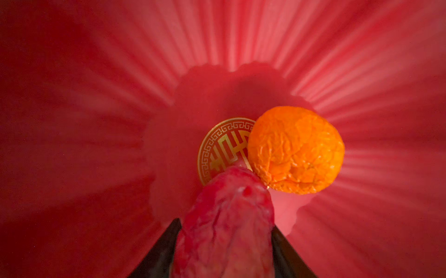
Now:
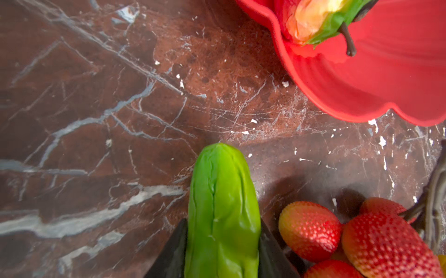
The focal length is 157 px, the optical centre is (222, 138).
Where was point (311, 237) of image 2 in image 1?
out of view
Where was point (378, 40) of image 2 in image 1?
[326, 207]
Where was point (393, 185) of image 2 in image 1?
out of view
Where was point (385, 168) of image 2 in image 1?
out of view
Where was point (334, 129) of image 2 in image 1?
out of view
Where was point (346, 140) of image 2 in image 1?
out of view
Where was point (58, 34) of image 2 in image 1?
out of view
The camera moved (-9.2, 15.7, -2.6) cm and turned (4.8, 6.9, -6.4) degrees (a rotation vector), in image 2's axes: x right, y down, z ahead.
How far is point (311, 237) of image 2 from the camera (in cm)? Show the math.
Same point in image 1: out of view, so can't triangulate
Depth by eye ≈ 10.1 cm
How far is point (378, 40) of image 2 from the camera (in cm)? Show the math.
Same point in image 1: (326, 207)
Lens distortion: small, but non-square pixels can throw off triangulation
Depth by eye ≈ 15.1 cm
